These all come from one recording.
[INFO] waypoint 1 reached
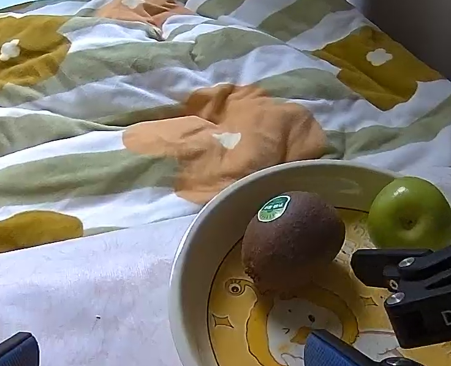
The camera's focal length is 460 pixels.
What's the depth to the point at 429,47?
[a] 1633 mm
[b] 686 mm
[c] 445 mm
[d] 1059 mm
[d] 1059 mm
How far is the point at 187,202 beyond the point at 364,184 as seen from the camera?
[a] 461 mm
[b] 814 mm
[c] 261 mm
[c] 261 mm
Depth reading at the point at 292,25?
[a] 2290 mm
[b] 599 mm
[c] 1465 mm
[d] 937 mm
[d] 937 mm
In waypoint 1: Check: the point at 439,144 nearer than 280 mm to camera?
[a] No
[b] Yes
[a] No
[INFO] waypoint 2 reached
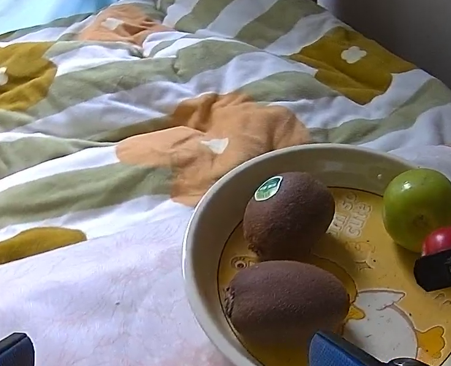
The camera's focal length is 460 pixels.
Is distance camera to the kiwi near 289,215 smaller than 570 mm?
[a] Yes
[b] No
[a] Yes
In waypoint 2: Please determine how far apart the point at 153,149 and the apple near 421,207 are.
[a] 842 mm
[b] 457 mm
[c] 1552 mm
[b] 457 mm
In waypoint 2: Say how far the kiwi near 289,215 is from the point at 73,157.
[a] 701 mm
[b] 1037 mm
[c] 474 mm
[c] 474 mm
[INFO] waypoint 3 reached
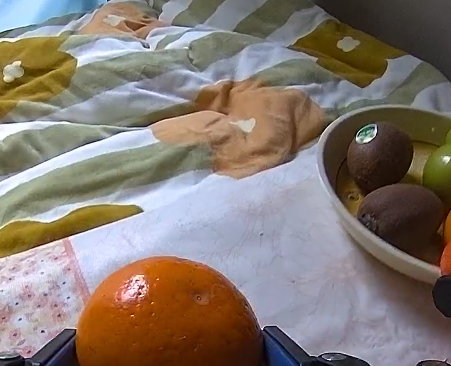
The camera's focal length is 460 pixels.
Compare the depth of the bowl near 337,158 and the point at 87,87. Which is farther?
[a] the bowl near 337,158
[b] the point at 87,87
[b] the point at 87,87
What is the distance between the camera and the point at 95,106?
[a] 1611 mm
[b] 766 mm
[b] 766 mm
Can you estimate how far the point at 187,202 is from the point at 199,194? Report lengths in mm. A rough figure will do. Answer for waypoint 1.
19 mm
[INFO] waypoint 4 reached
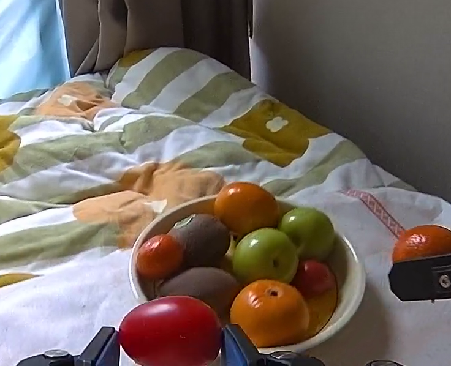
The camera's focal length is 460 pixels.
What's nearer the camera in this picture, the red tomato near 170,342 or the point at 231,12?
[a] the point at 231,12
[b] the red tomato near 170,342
[b] the red tomato near 170,342
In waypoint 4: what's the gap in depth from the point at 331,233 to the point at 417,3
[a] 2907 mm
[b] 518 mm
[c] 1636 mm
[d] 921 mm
[b] 518 mm
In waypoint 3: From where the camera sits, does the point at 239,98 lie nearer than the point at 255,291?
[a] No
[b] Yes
[a] No
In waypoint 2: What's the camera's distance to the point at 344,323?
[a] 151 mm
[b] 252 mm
[b] 252 mm
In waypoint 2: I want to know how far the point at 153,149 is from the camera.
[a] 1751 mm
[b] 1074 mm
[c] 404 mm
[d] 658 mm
[d] 658 mm
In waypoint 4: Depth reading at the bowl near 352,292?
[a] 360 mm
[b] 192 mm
[a] 360 mm
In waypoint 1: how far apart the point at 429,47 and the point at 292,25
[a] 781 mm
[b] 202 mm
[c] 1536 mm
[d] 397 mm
[d] 397 mm
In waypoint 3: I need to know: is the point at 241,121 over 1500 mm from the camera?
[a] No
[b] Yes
[a] No
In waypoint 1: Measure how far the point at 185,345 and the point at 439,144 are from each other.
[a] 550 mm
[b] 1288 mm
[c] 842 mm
[a] 550 mm
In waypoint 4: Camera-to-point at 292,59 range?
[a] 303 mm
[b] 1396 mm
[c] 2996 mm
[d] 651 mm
[b] 1396 mm
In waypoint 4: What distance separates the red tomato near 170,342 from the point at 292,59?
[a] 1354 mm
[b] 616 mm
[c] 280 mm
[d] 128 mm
[a] 1354 mm
